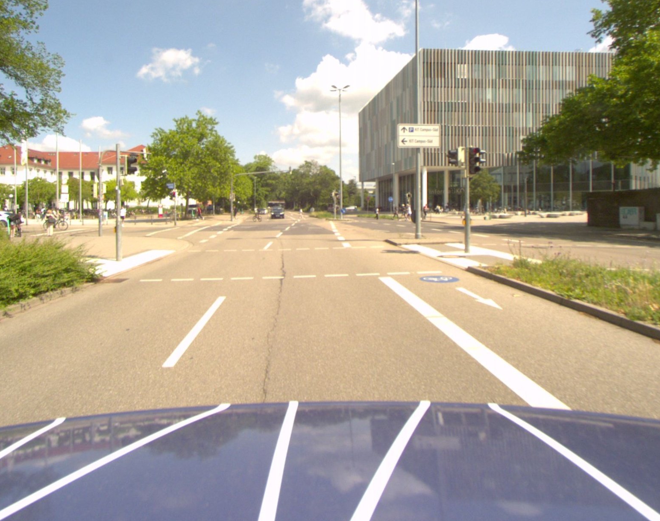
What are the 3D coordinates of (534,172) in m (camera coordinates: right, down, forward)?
(32.70, -14.57, 65.18)

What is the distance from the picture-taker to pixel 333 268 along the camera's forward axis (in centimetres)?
1041

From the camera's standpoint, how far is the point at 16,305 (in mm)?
6087

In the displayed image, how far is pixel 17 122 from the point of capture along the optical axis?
19801mm

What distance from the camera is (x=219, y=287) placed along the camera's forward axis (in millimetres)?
8232

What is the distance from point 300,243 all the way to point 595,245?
1176 centimetres

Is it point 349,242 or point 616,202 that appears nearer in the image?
point 349,242

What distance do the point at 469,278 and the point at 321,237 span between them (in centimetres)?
1185

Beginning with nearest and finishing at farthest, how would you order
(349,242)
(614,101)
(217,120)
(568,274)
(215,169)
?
(568,274) < (349,242) < (614,101) < (215,169) < (217,120)

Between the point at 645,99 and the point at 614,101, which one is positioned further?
the point at 614,101

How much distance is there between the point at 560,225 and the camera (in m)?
28.7

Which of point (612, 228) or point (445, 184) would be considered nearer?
point (612, 228)

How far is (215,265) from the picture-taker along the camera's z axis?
11.5 m

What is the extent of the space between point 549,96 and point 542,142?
53321 millimetres

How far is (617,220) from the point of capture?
85.8ft

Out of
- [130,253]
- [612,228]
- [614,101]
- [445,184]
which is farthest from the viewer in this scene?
[445,184]

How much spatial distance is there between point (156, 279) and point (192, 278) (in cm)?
86

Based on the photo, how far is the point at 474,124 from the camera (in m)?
66.0

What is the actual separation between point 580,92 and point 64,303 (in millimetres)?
28537

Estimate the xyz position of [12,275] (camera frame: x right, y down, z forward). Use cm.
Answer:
(-525, 26, 602)

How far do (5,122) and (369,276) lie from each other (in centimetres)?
2167

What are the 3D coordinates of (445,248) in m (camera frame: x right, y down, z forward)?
(3.97, -0.51, 14.24)

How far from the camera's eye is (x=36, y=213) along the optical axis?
159 ft
